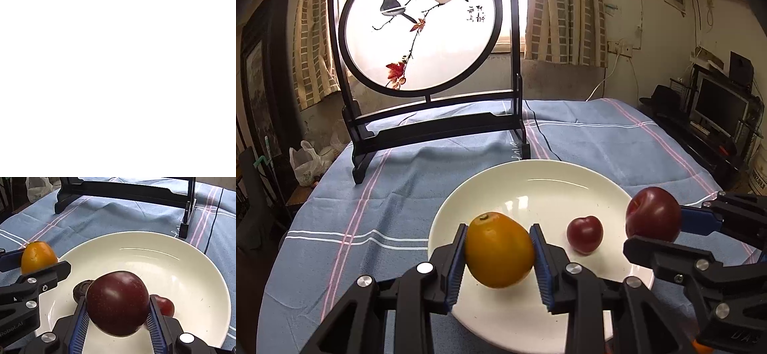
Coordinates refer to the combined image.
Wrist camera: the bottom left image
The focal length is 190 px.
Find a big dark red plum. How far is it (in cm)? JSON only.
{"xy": [117, 303], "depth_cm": 9.9}
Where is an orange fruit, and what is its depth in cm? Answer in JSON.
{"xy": [39, 257], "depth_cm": 15.5}
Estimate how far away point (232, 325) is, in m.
0.202
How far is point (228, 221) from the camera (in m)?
0.385
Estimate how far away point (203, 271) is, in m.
0.253
